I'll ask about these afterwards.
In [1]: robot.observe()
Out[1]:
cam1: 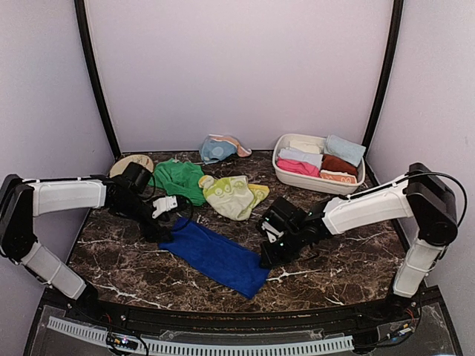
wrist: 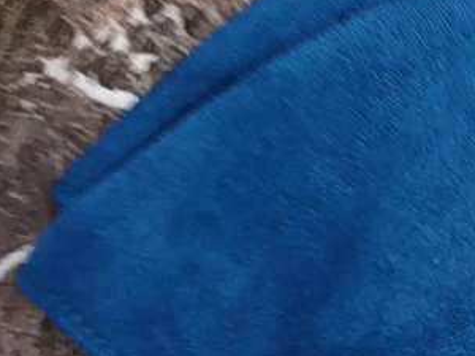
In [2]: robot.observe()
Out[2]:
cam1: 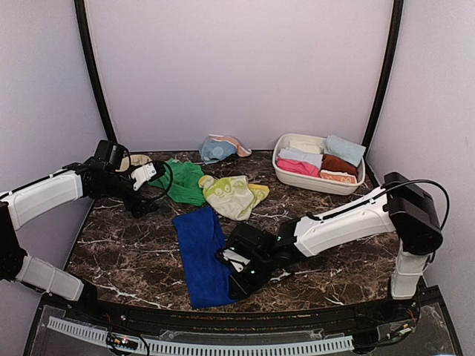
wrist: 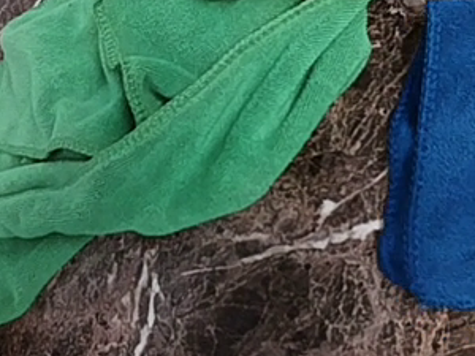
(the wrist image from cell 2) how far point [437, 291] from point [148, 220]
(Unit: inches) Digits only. 5.2
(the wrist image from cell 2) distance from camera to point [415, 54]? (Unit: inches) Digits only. 9.4
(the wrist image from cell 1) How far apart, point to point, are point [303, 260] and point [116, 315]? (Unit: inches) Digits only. 2.0
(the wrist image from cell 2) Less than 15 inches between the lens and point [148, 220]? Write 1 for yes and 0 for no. 1
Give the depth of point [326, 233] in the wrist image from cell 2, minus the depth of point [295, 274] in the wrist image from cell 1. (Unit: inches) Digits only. 4.0
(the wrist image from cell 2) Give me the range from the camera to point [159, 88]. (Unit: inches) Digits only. 9.8
